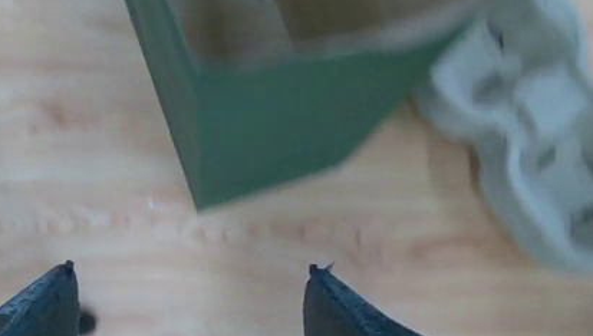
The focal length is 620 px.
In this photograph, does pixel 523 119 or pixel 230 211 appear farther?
pixel 230 211

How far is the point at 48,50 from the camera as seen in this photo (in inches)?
17.86

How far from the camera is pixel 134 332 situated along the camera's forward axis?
0.414 meters

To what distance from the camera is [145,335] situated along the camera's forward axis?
415 millimetres

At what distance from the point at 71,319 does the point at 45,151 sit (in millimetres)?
337

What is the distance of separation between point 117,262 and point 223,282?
0.077 metres

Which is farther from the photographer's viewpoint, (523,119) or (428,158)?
(428,158)

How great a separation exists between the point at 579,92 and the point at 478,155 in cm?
7.0

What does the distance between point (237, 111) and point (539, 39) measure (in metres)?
0.287

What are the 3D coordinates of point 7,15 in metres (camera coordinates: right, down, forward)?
(-0.222, -0.118, 0.455)

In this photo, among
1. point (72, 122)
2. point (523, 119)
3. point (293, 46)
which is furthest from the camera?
point (293, 46)

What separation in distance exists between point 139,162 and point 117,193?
2.8cm

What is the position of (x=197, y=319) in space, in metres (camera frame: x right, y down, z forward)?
(-0.070, 0.106, 0.424)

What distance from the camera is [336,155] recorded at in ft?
1.328

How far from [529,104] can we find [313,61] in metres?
0.254

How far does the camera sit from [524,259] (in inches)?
18.65

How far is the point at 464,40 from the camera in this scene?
459 mm

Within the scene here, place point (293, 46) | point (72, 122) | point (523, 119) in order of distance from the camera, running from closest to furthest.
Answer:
point (523, 119) → point (72, 122) → point (293, 46)

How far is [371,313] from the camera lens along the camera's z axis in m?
0.114

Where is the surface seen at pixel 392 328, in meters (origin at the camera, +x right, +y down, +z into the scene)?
(0.016, 0.028, 0.109)

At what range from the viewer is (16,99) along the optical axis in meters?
0.441

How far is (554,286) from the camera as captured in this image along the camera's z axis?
0.472m
